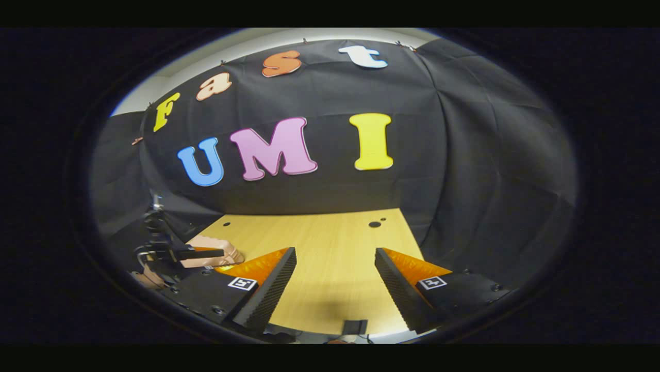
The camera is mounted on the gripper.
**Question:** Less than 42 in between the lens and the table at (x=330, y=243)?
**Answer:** Yep.

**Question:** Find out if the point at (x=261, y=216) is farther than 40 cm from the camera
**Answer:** Yep.

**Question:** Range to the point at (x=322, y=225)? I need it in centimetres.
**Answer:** 76.8 cm.

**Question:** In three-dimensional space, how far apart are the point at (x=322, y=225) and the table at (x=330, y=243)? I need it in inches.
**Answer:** 6.2 in.

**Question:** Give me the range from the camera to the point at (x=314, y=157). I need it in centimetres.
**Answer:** 65.1 cm.

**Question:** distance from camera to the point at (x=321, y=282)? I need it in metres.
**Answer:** 0.438 m.

